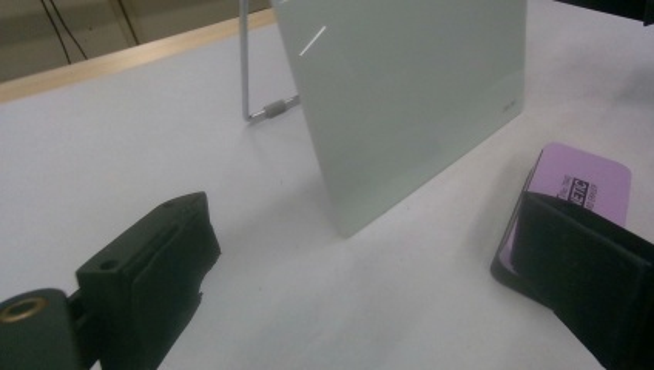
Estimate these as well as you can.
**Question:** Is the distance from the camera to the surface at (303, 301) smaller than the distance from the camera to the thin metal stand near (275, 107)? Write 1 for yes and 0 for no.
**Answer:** 1

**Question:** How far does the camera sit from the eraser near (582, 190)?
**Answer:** 199 mm

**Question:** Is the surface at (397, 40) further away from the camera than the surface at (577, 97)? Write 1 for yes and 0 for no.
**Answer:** 0

